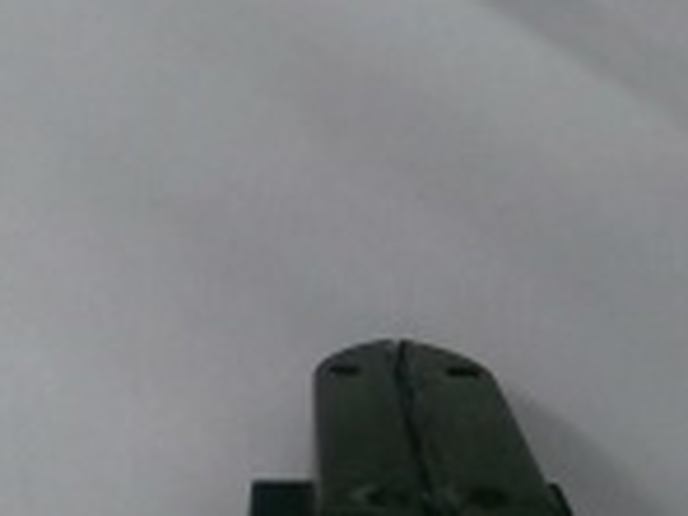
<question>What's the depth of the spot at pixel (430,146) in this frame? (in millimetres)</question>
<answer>126mm.</answer>
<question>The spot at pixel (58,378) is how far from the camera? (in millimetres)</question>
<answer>112mm.</answer>
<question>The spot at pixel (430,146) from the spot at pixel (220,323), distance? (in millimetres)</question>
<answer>34mm.</answer>
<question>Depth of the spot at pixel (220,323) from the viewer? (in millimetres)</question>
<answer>116mm.</answer>
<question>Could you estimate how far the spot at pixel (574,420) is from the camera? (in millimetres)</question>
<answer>112mm.</answer>
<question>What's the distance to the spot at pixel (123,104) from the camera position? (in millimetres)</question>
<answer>127mm.</answer>
